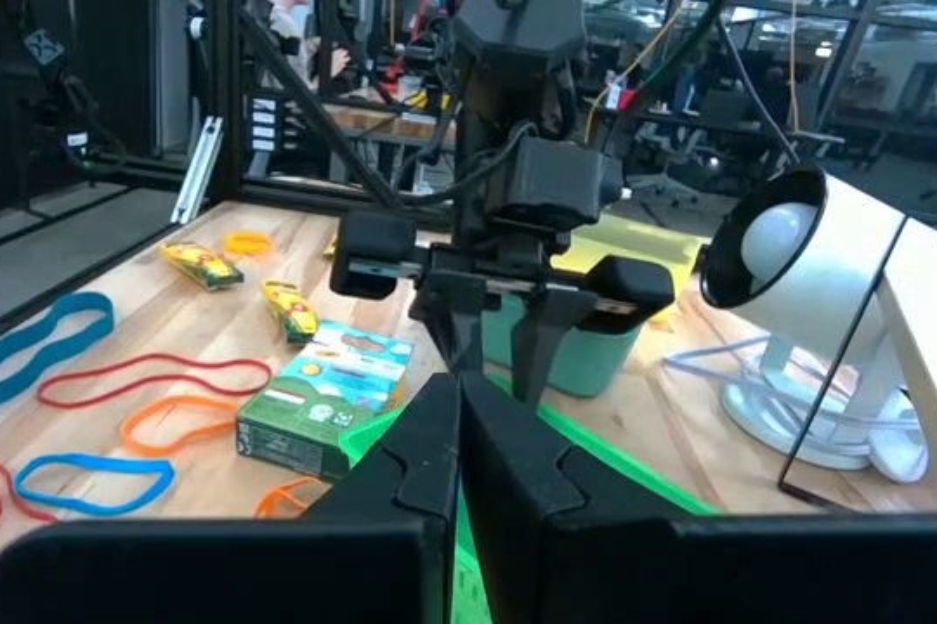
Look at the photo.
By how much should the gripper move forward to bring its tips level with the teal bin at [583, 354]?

27.6 cm.

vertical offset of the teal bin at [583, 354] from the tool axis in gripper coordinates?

Down by 11.8 cm.

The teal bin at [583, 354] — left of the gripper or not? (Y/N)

N.

